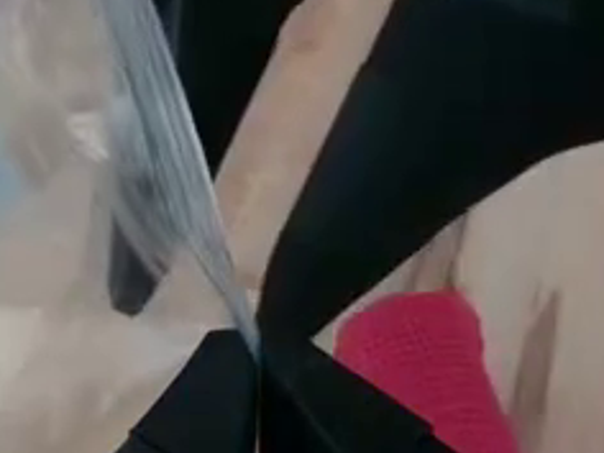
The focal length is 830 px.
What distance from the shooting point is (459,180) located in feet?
0.458

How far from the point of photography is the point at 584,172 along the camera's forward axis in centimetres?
31.4

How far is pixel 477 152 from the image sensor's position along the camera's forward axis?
0.138m

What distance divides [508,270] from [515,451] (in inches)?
3.11

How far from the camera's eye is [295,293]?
0.496ft

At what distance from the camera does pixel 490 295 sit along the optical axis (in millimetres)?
283

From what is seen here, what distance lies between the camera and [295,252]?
155mm

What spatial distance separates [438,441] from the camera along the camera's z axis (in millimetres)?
75

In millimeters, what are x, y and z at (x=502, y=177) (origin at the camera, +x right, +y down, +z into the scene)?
(32, -8, 141)

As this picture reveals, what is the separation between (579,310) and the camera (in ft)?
0.903

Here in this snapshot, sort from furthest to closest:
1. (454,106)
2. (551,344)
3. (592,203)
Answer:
(592,203) → (551,344) → (454,106)

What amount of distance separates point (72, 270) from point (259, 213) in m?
0.074

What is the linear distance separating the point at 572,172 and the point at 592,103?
18.9cm

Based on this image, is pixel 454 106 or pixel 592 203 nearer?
pixel 454 106

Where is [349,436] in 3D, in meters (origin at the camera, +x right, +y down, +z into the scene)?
(0.004, 0.018, 0.074)

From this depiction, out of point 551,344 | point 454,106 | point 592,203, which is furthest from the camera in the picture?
point 592,203

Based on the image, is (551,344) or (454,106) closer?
(454,106)

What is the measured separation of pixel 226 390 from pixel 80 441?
0.193 metres

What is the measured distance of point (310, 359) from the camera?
9.4 centimetres

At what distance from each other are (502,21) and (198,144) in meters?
0.055

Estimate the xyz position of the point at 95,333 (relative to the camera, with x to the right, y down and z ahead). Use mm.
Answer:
(-73, 38, 287)
